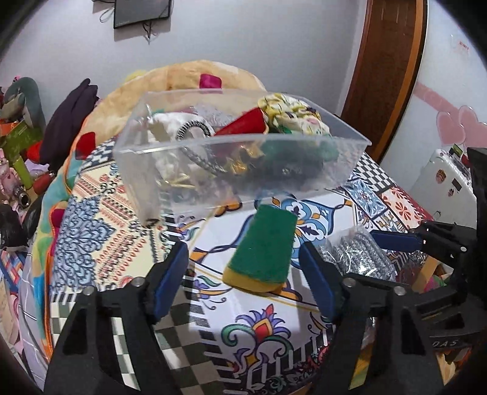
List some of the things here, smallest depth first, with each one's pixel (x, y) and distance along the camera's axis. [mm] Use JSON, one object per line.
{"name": "green and yellow sponge", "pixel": [261, 262], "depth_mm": 108}
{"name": "clear plastic bin", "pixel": [188, 177], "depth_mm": 136}
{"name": "black and white cord", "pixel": [214, 168], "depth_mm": 139}
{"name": "yellow floral cloth", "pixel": [288, 114], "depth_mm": 162}
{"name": "red object", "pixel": [252, 121], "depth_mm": 183}
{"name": "red object", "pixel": [206, 81], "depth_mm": 559}

